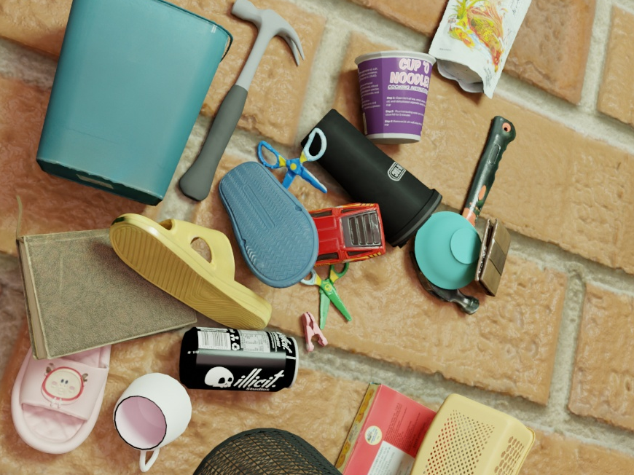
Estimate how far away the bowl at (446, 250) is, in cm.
101.3
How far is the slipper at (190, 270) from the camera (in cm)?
85.3
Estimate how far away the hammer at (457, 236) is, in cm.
108.2
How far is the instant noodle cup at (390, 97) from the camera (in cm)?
102.0
